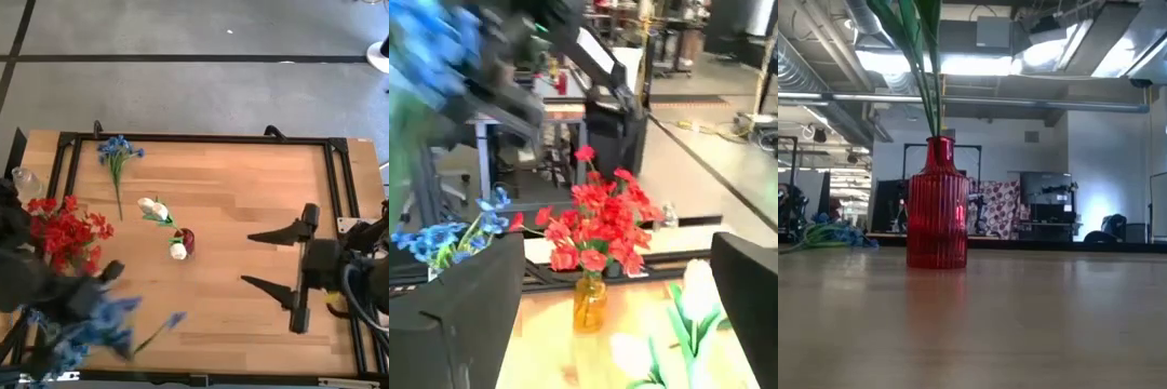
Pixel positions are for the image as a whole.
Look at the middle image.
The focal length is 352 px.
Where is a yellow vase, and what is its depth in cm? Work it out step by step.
Location: (588, 300)
Endpoints: (574, 300), (605, 302)
Apparent size = sqrt((605 - 574)^2 + (302 - 300)^2) = 31 px
Physical size ≈ 6.0 cm
Depth = focal length * physical size / apparent size = 352 * 6.0 / 31 = 68.1 cm
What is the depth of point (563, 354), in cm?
64.8
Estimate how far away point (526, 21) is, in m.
0.336
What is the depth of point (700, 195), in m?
2.935
